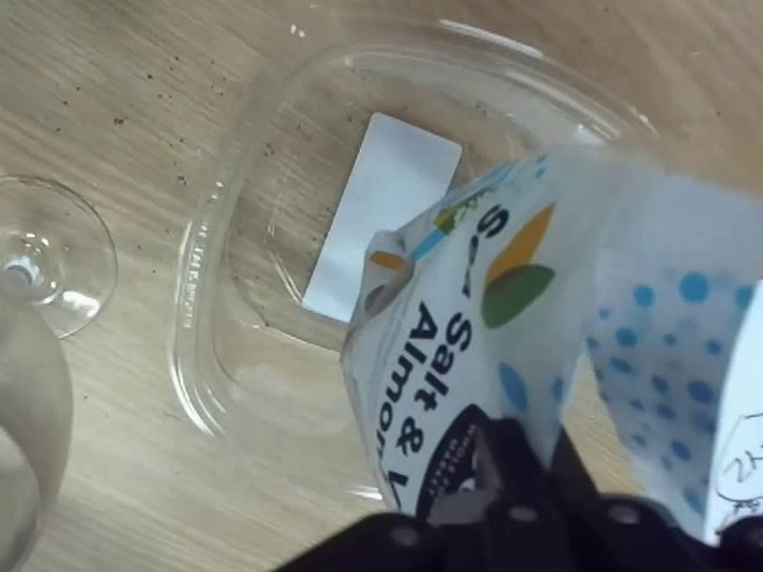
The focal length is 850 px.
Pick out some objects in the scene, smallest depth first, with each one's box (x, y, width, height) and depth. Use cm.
- white paper sheet: [302, 113, 159, 210]; 40.2 cm
- clear plastic container: [171, 7, 484, 494]; 43.3 cm

